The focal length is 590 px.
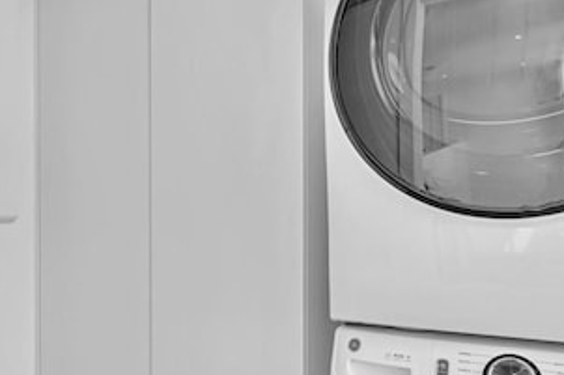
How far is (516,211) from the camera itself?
1.19 meters

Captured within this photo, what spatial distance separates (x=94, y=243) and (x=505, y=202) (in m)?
1.17

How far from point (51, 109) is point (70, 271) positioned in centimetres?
54

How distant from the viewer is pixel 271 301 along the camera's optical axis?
1528 millimetres

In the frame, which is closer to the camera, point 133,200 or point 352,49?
point 352,49

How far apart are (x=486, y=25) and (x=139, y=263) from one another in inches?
42.4

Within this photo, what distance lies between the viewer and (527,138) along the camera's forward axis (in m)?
1.22

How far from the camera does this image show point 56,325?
72.9 inches

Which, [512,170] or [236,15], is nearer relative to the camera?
[512,170]

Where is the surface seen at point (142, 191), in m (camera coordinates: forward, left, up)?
(1.72, 0.42, -0.01)

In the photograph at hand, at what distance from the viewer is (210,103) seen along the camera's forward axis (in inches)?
64.4

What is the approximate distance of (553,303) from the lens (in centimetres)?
116

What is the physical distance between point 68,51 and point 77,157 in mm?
352

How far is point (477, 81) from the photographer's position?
126 cm

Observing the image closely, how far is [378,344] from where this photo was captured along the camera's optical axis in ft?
4.21

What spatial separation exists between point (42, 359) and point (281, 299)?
36.7 inches

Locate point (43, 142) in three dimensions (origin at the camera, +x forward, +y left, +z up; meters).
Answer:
(1.91, 0.80, 0.15)

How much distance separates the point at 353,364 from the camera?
1.30m

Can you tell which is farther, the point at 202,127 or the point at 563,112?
the point at 202,127

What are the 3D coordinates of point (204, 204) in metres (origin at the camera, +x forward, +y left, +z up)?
(1.63, 0.22, -0.05)

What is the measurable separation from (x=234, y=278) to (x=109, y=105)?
678mm
